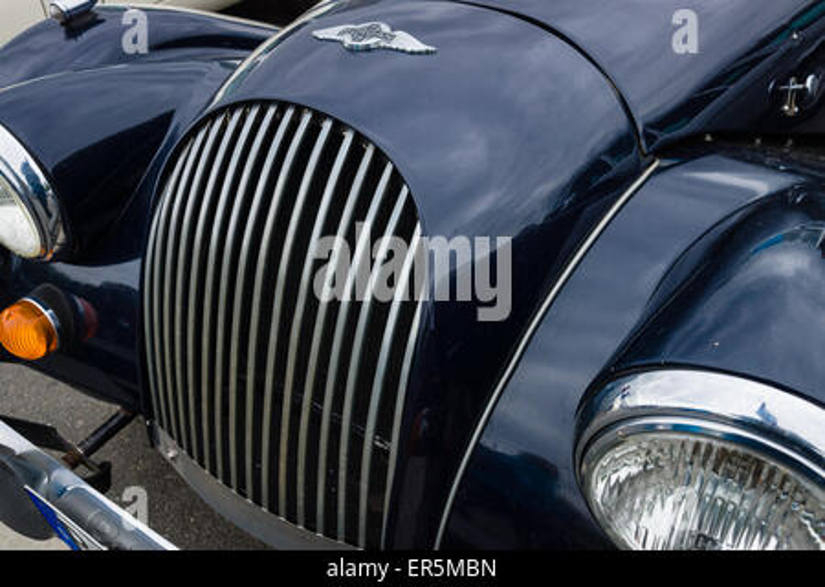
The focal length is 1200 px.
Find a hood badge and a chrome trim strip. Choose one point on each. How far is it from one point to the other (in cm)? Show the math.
Hood badge: at (374, 39), depth ≈ 138.9 cm
Chrome trim strip: at (303, 310), depth ≈ 131.6 cm
Gap in the image plane ≈ 32.2 cm
Depth gap = 138.9 − 131.6 = 7.3 cm
Straight-line distance = √(gap in the image plane² + depth gap²) = √(32.2² + 7.3²) = 33.0 cm
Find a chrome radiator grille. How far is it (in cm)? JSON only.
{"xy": [272, 323], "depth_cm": 134.6}
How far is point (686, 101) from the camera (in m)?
1.416
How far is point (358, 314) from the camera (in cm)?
128.6
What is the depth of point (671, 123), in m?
1.397
